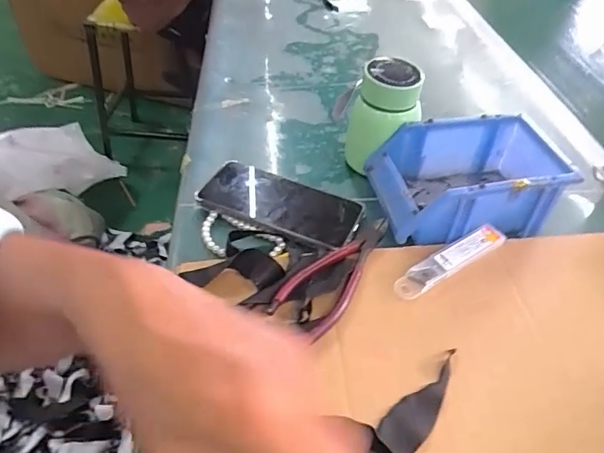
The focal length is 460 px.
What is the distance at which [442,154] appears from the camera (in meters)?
0.510

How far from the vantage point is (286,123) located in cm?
62.2

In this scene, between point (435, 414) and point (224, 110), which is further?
point (224, 110)

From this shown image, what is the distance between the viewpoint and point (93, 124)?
2.056 meters

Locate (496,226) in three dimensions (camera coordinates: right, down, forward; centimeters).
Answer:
(19.5, 0.0, 45.2)

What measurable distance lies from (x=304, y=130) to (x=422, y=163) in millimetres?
173

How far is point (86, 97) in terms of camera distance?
2.187m

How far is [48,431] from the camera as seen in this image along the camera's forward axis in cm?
100.6

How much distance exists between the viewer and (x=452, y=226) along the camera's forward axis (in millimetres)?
427

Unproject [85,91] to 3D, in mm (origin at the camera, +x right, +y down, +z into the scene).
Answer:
(-1001, -627, 2193)

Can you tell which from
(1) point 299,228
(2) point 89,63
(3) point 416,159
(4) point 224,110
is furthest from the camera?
(2) point 89,63

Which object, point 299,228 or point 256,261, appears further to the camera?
point 299,228

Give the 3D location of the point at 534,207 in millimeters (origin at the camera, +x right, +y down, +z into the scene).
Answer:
(228, -19, 440)

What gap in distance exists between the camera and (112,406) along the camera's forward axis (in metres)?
1.025

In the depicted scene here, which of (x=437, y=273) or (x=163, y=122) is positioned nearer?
(x=437, y=273)

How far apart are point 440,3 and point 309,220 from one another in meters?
0.811

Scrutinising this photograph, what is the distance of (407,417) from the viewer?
0.322 m

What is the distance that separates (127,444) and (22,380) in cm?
26.9

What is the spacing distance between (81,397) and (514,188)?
99.6 centimetres

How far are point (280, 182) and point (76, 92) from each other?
1987 mm

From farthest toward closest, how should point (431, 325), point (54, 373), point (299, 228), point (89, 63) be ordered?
point (89, 63), point (54, 373), point (299, 228), point (431, 325)

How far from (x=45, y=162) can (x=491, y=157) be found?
131.7 cm

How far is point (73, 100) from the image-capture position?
213.2 cm
